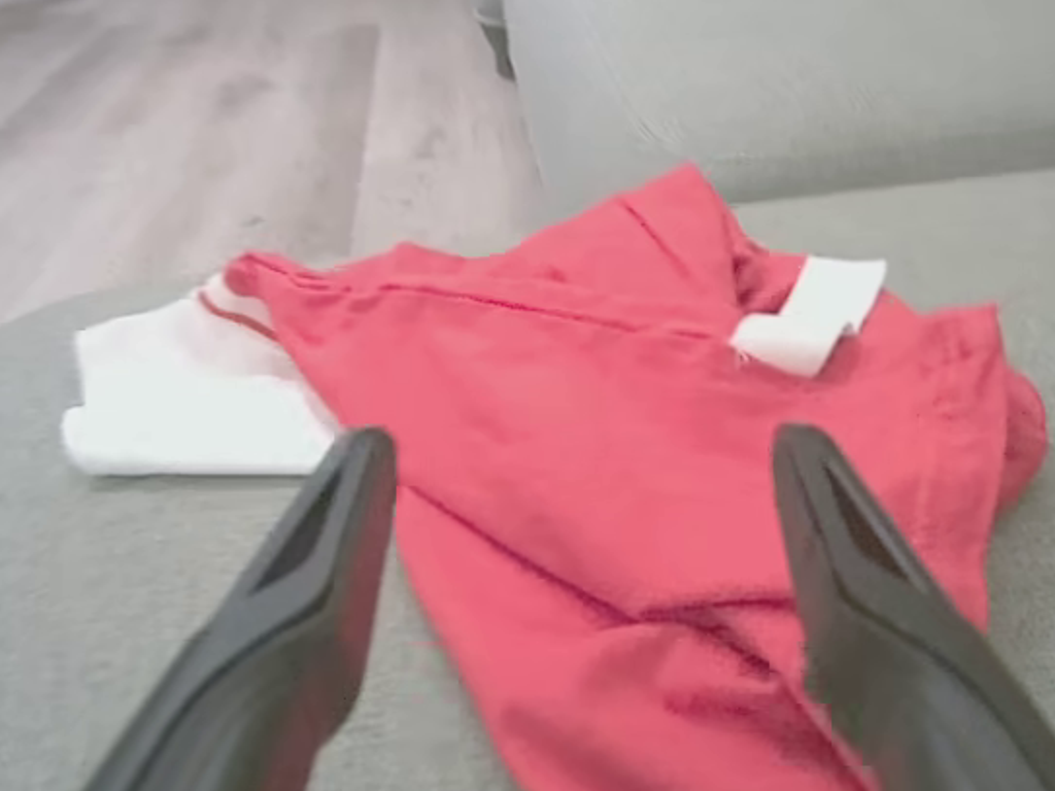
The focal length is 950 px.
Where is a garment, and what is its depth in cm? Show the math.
Position in the image: (585, 500)
Opposite edges: (446, 649), (985, 305)
Apparent size = √((985 − 446)² + (649 − 305)²) = 639 px
Physical size ≈ 16.0 cm
Distance from the camera = focal length × physical size / apparent size = 950 × 16.0 / 639 = 23.8 cm
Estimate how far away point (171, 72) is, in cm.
201.0
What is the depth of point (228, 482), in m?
0.299
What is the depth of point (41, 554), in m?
0.285
